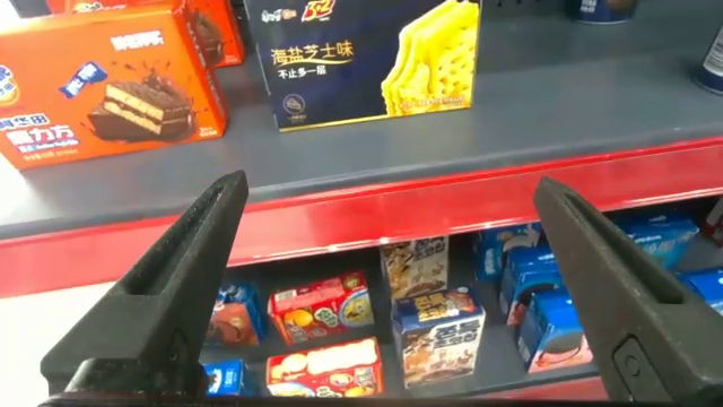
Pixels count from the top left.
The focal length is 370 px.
Work out how far the surface at x=69, y=202 is from the camera's viewpoint. -> The surface at x=69, y=202 is at a depth of 26.4 cm.
For the surface at x=281, y=325 and the surface at x=216, y=40, whose distance to the camera is larger? -> When the surface at x=281, y=325 and the surface at x=216, y=40 are compared by camera distance, the farther is the surface at x=281, y=325.
What's the range from the camera to the surface at x=534, y=104? -> The photo places the surface at x=534, y=104 at a depth of 30.5 cm.
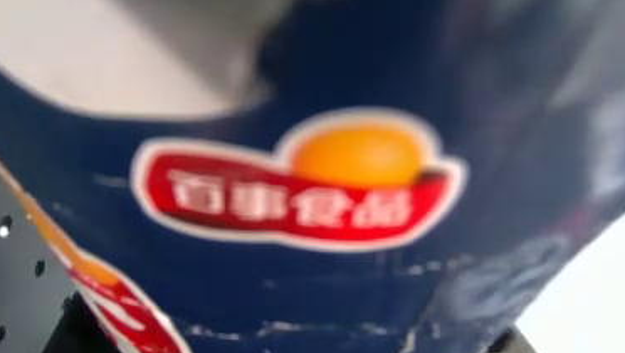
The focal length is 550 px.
Work out how far the surface at x=12, y=246 is from the camera's viewpoint. -> The surface at x=12, y=246 is at a depth of 15.3 cm.
For the surface at x=26, y=264 and the surface at x=610, y=271, whose distance to the camera is larger? -> When the surface at x=26, y=264 and the surface at x=610, y=271 are compared by camera distance, the farther is the surface at x=610, y=271.
What's the range from the camera to the surface at x=9, y=293? -> The photo places the surface at x=9, y=293 at a depth of 15.5 cm.
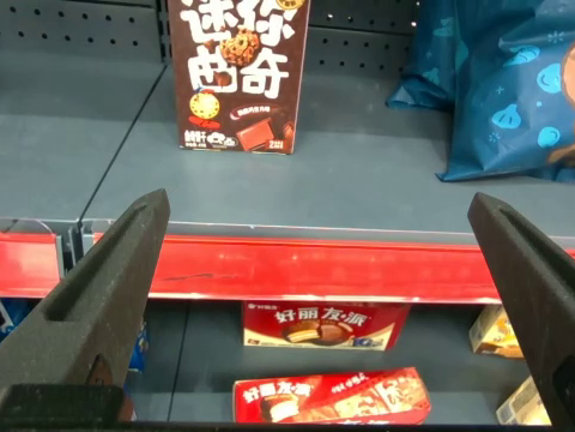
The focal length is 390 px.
Work out how far the surface at x=325, y=275 is from the camera's viewpoint. -> The surface at x=325, y=275 is at a depth of 25.4 cm.
For the surface at x=134, y=19 and the surface at x=126, y=153, whose distance to the camera is larger? -> When the surface at x=134, y=19 and the surface at x=126, y=153 are compared by camera distance, the farther is the surface at x=134, y=19.
What's the range from the camera to the surface at x=255, y=281? -> The photo places the surface at x=255, y=281 at a depth of 25.1 cm.
